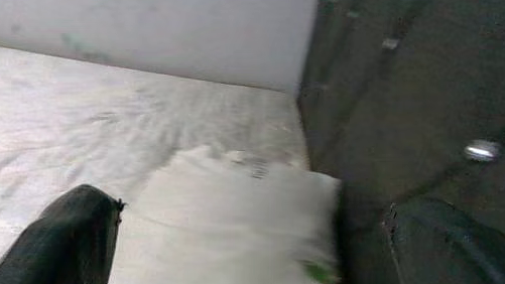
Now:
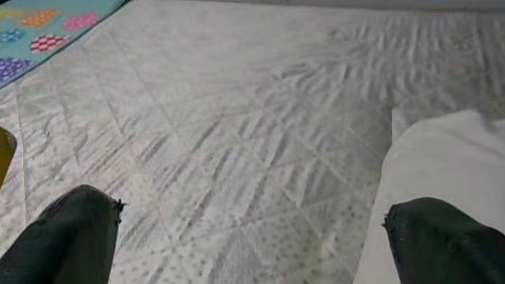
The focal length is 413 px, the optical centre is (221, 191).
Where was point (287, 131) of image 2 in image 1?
[84, 163]
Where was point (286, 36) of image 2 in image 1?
[100, 89]
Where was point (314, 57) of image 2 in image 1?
[121, 108]
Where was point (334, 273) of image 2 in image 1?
hidden
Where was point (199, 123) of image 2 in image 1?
[0, 153]
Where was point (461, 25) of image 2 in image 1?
[239, 95]
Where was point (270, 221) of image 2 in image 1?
hidden
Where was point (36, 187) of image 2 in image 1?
out of view
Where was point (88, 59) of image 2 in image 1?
out of view
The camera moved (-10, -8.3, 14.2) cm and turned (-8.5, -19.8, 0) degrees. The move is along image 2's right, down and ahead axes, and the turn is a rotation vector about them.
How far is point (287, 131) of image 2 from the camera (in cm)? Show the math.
In image 1: (84, 163)
Lens distortion: small
With the camera's turn undone = (84, 163) rotated by (8.5, 19.8, 0) degrees = (230, 103)
Disparity in x = 230 − 287 = -57 px
Pixels from centre = 230 − 221 = 9 px
Depth = (focal length × move right − pixels from centre × move ahead) ÷ disparity = (413 × (-10) − 9 × 14.2) ÷ (-57) = (-4130 − 127.8) ÷ (-57) = -4257.8 ÷ (-57) = 74.7 cm
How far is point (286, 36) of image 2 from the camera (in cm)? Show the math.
In image 1: (100, 89)
Lens distortion: small
With the camera's turn undone = (100, 89) rotated by (8.5, 19.8, 0) degrees = (244, 26)
Disparity in x = 244 − 286 = -42 px
Pixels from centre = 244 − 221 = 23 px
Depth = (focal length × move right − pixels from centre × move ahead) ÷ disparity = (413 × (-10) − 23 × 14.2) ÷ (-42) = (-4130 − 326.6) ÷ (-42) = -4456.6 ÷ (-42) = 106.1 cm
